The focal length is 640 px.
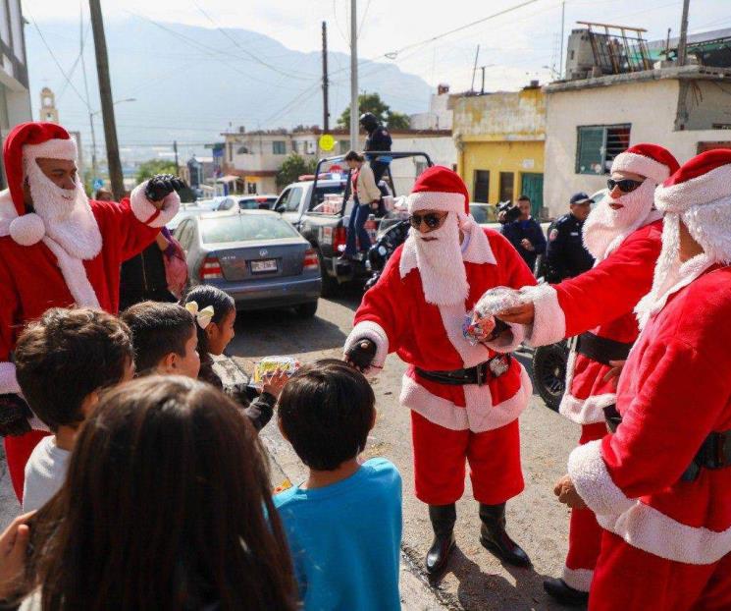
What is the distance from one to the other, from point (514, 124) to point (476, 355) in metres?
20.7

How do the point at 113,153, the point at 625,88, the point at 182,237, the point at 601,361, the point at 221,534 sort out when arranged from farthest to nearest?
1. the point at 625,88
2. the point at 113,153
3. the point at 182,237
4. the point at 601,361
5. the point at 221,534

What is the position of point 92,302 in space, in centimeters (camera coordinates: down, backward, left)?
(-2, -296, 126)

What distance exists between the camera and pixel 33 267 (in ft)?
9.36

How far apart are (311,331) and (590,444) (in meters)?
6.52

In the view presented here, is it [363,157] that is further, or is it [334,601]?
[363,157]

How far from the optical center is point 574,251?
609 centimetres

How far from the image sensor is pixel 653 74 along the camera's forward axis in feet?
53.2

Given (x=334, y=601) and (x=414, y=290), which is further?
(x=414, y=290)

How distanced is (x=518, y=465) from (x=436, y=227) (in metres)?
1.29

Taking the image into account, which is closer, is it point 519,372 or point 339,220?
point 519,372

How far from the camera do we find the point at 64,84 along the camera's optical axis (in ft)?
114

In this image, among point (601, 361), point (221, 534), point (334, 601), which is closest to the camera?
point (221, 534)

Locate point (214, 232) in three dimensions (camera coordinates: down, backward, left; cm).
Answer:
(-96, -834, 198)

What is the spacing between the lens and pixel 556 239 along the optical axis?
6.18 metres

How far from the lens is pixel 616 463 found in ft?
5.97

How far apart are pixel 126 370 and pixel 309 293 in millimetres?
6583

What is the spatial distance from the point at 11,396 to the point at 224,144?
228 ft

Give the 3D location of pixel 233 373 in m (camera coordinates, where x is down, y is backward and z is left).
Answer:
(0.70, -6.55, 1.36)

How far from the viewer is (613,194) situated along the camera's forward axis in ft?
9.60

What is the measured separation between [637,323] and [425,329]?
958 mm

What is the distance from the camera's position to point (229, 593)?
3.62ft

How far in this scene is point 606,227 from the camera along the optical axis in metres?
2.96
